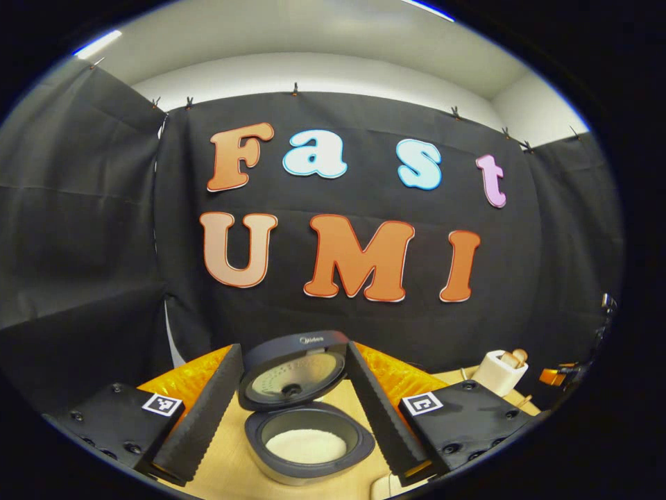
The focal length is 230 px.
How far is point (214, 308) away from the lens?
0.799 meters

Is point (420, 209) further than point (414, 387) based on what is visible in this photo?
Yes

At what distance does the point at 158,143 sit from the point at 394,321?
1.305 metres

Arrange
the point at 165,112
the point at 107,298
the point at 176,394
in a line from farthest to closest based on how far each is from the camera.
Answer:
1. the point at 165,112
2. the point at 107,298
3. the point at 176,394

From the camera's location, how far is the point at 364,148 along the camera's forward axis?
0.730 meters

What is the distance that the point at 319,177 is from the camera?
73.4cm

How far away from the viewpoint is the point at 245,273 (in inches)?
29.77

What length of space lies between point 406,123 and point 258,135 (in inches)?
23.32

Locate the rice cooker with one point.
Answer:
(309, 442)

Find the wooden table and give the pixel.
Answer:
[234, 451]

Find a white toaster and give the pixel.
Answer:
(500, 373)

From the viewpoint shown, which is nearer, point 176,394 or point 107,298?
point 176,394

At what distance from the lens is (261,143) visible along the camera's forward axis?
725 mm

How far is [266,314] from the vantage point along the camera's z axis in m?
0.773

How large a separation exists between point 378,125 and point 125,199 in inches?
39.59

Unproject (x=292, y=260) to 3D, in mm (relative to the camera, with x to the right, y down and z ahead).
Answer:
(-139, 42, 753)

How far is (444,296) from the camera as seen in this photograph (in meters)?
0.761

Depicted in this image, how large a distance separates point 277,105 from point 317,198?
49.9 centimetres

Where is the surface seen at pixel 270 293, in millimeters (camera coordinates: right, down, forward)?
(-221, 180, 764)

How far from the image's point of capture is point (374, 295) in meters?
0.757
